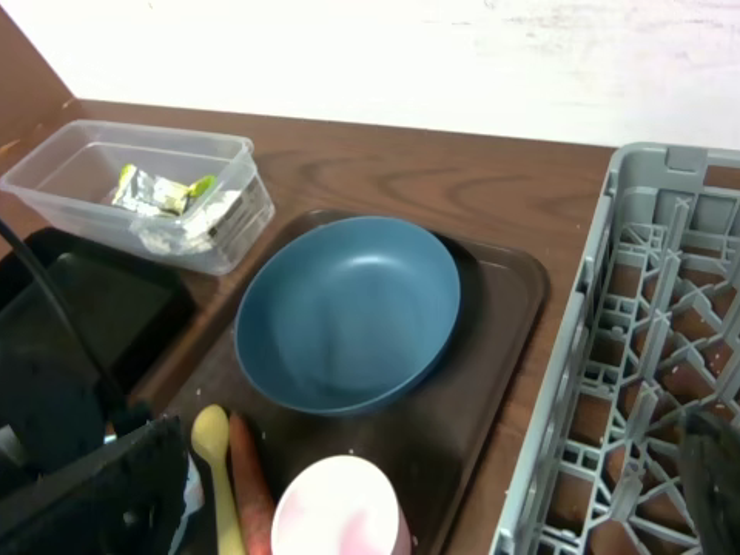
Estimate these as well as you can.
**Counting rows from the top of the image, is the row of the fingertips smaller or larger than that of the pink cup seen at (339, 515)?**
Smaller

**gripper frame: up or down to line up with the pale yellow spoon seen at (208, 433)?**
Down

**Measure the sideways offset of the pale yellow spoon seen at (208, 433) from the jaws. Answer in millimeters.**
Left by 184 mm

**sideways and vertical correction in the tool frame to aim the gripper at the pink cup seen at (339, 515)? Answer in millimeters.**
Left by 49 mm and down by 176 mm

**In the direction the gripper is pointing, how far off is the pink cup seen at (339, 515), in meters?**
0.133 m

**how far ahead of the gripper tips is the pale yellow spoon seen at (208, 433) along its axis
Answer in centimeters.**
25.7 cm

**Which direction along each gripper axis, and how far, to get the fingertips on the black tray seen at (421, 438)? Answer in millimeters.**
Left by 2 mm, down by 210 mm and forward by 234 mm

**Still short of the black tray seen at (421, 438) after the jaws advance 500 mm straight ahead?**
No

